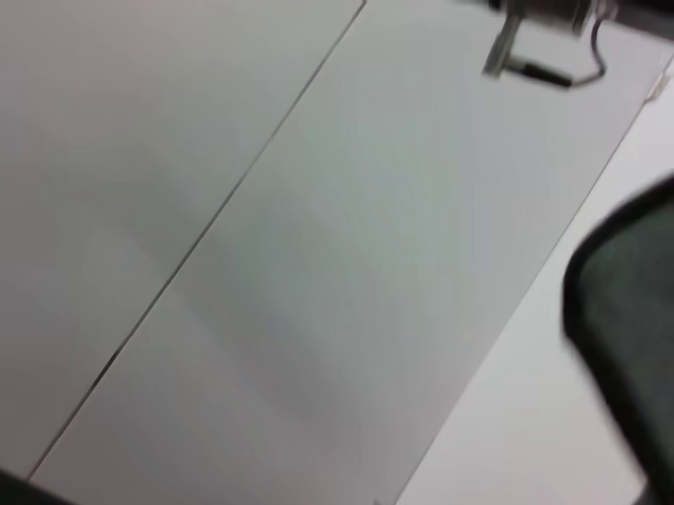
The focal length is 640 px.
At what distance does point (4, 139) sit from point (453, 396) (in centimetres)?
57.7

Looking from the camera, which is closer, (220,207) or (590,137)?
(220,207)

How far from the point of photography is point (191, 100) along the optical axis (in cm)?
65.9

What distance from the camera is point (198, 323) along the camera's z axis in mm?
682

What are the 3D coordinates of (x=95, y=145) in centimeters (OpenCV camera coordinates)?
(-24.4, -10.7, 63.2)

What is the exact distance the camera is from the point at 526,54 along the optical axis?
2.572 ft

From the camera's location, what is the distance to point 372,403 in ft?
2.51

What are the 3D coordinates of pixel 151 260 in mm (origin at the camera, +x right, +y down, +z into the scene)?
(-199, 6, 660)

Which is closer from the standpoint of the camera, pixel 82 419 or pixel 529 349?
pixel 82 419

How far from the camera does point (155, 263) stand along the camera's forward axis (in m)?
0.66

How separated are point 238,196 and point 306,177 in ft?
0.26

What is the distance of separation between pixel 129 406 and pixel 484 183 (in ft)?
1.58

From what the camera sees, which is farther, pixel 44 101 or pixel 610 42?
pixel 610 42

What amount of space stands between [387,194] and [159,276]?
0.27 meters

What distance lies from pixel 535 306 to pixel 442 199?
7.20 inches

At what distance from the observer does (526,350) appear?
0.77 meters

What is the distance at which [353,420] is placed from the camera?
0.76 meters

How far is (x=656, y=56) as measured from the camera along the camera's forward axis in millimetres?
862

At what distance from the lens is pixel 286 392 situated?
28.49 inches

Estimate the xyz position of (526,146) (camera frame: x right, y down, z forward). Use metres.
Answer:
(0.228, -0.135, 0.803)

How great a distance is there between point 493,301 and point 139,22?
519 millimetres
